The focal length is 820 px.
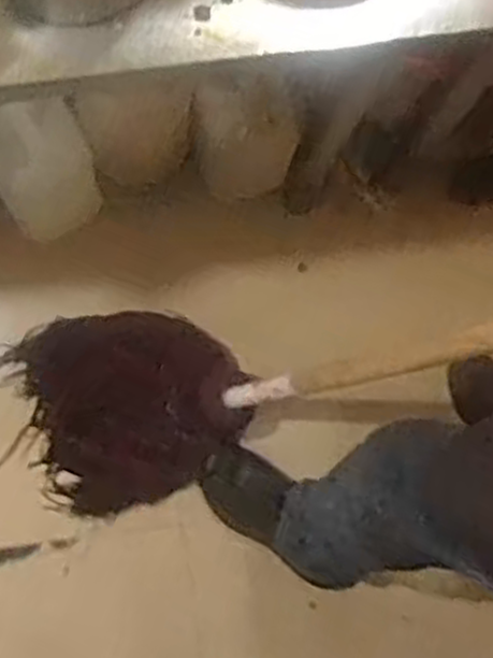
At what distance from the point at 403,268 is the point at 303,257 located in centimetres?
18.1

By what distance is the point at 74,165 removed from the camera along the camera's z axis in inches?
42.22

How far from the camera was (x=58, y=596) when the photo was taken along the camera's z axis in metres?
1.327

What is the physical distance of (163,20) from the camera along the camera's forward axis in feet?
2.181

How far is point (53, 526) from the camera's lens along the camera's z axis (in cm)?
134.1

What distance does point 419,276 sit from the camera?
5.059ft

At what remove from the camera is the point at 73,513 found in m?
1.348

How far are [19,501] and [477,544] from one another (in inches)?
30.06

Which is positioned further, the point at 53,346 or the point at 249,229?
the point at 249,229

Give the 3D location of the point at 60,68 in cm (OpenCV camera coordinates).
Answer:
(-15.5, -21.7, 64.9)

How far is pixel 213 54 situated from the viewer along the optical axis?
668 millimetres

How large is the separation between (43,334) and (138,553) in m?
0.368

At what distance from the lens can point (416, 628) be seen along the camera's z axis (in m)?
1.379

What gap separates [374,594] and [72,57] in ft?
3.326

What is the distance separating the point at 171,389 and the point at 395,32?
794mm

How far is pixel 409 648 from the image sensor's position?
1370 millimetres

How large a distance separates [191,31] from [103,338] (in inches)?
29.64

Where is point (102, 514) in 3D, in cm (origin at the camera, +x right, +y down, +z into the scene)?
(-23.2, 28.5, 135.4)

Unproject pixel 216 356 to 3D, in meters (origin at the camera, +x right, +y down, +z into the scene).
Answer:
(-0.052, 0.040, 1.370)
